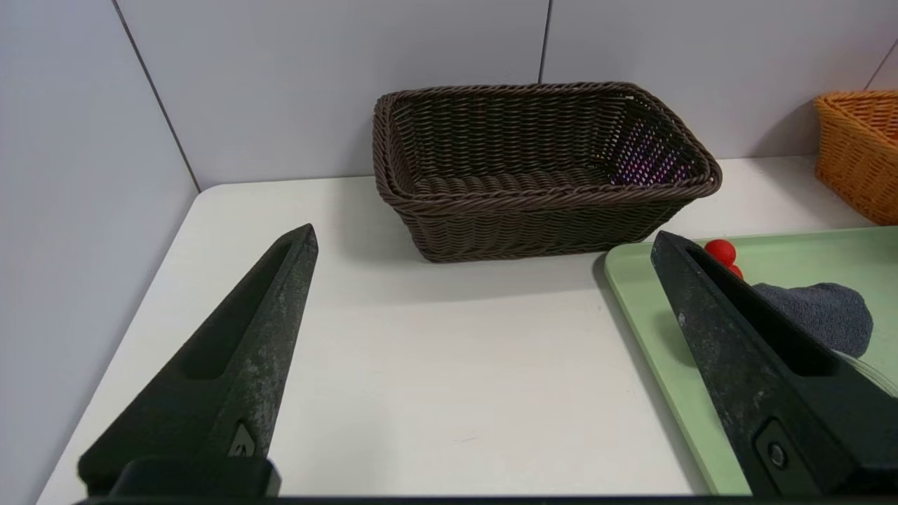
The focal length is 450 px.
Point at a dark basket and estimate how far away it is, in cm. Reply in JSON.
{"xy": [540, 169], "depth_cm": 54.1}
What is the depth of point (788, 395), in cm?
7.2
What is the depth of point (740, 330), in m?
0.085
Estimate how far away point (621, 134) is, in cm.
50.9
